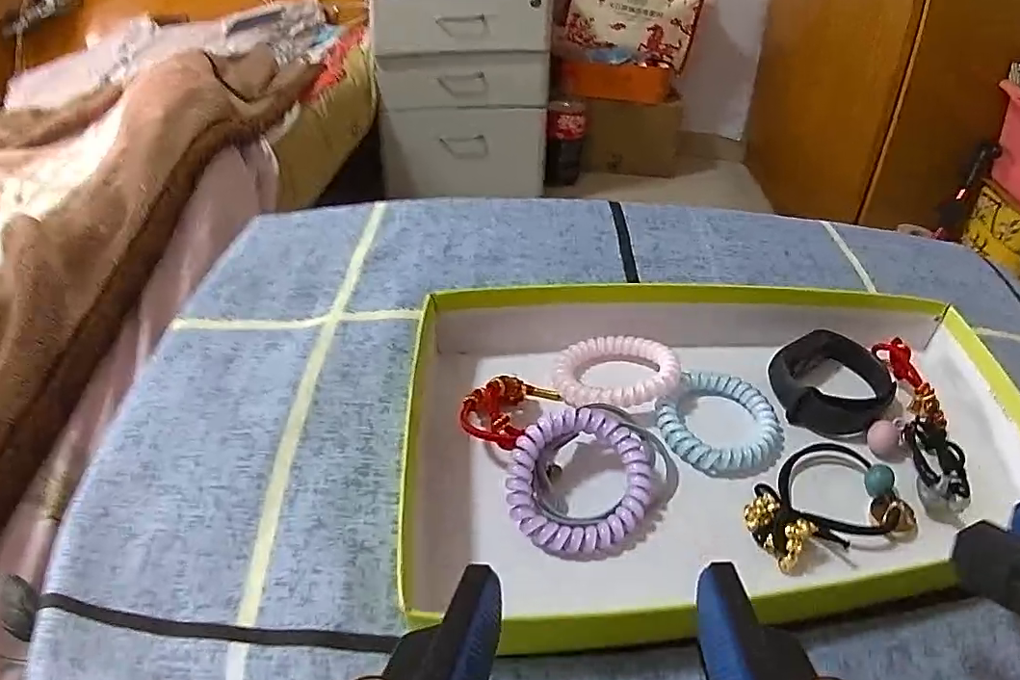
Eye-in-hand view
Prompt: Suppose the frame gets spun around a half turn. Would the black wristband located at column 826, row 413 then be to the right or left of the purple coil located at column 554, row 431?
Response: left

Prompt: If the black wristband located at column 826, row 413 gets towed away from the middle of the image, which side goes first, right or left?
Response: right

